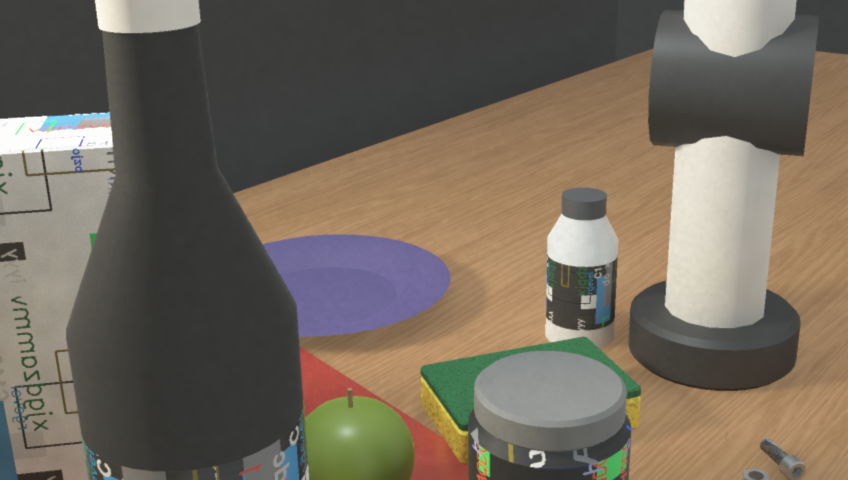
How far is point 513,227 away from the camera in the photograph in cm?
95.9

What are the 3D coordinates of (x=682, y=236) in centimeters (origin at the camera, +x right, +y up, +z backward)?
(16.4, 0.2, -68.1)

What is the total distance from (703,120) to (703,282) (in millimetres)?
107

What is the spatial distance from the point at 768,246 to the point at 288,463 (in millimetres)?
417

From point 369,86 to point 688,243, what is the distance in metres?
0.780

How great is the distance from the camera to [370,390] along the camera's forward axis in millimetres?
691

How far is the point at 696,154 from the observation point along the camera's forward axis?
0.655 meters

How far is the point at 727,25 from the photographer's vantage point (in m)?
0.615

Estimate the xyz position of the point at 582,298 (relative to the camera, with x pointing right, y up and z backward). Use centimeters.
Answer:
(10.6, -3.9, -72.2)

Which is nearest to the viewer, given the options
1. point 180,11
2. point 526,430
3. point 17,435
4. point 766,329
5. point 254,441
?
point 180,11

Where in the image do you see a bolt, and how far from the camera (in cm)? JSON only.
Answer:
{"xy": [784, 460], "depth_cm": 58.7}

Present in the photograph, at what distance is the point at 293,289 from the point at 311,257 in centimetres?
5.4

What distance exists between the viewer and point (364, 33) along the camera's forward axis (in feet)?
4.473

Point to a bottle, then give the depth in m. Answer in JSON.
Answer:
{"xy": [582, 270], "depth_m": 0.715}

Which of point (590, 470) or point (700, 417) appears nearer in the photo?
point (590, 470)

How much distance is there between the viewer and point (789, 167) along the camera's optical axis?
3.616ft

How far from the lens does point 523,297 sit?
819 millimetres

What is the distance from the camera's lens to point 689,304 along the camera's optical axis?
2.259 feet

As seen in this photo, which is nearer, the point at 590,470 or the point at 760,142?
the point at 590,470
